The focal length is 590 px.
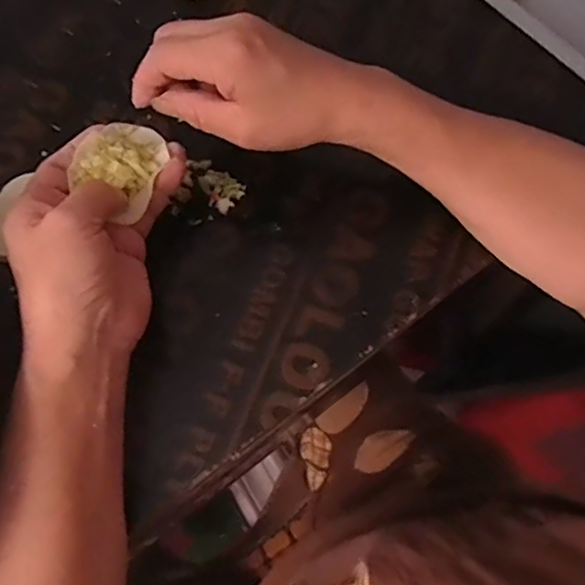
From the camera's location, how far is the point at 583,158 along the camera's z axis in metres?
0.34

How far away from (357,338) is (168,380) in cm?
11.3

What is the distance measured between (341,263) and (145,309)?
4.87 inches

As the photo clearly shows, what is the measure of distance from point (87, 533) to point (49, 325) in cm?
9.8

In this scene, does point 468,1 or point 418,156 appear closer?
point 418,156

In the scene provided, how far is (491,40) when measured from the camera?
16.64 inches

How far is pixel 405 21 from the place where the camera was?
435 millimetres

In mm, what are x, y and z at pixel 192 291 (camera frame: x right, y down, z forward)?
(-62, -2, 367)

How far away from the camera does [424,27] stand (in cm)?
43.2

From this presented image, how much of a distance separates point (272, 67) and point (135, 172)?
0.331 ft

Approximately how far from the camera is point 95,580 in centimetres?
28.7

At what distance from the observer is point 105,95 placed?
1.365 ft

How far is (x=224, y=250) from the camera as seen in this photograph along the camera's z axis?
1.238ft

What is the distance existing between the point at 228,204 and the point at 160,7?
184 millimetres

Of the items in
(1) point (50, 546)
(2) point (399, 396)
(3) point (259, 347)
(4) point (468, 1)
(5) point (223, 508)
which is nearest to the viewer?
(1) point (50, 546)

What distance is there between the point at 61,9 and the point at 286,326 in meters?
0.31

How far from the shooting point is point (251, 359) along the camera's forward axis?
0.35m

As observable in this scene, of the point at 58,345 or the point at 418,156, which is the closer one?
the point at 58,345

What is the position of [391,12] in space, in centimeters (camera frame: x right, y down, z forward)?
(7.7, -21.6, 43.9)

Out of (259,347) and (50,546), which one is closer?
(50,546)

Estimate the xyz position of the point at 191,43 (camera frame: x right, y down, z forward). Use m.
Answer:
(-0.054, -0.133, 0.302)

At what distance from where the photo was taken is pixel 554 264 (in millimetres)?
343

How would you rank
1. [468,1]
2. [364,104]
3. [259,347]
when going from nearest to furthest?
[364,104] → [259,347] → [468,1]
